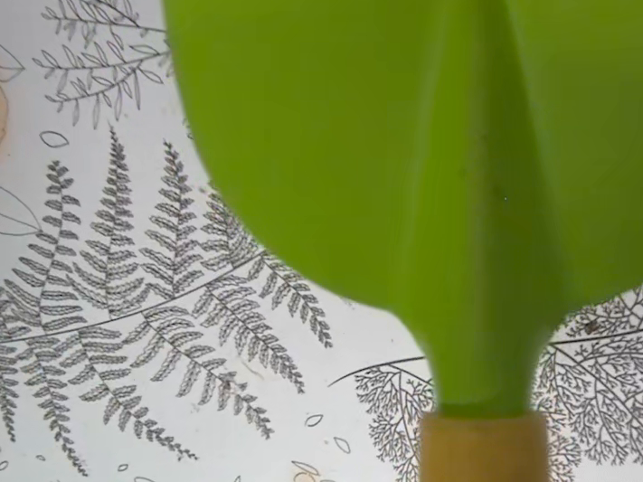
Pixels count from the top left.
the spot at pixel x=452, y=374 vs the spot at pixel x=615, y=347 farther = the spot at pixel x=615, y=347
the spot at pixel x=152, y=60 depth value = 8.5 inches
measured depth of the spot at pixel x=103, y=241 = 8.9 inches
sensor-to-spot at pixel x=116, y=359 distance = 9.0 inches
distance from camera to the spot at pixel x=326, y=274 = 3.1 inches
